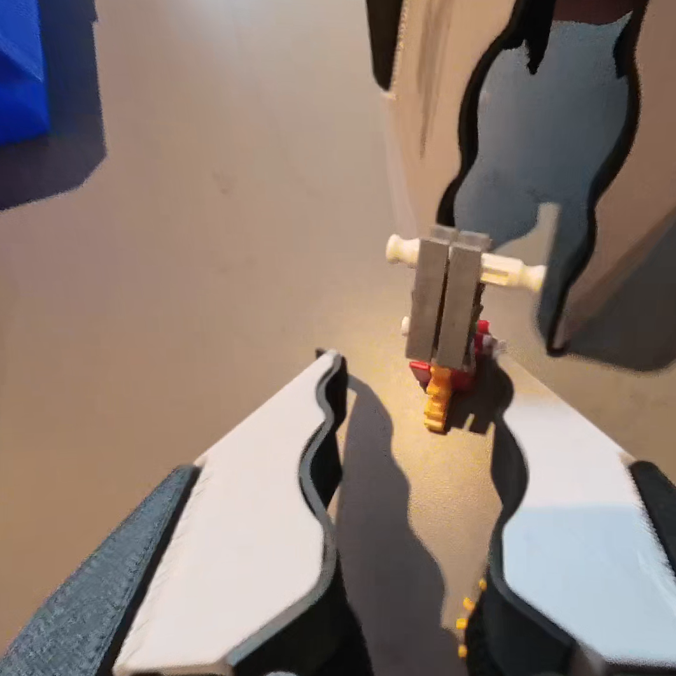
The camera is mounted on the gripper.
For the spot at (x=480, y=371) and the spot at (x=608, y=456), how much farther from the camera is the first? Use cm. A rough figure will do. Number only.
8
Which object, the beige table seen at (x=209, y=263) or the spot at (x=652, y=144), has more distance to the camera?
beige table seen at (x=209, y=263)
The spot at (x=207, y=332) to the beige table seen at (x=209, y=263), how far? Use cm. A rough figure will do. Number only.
3
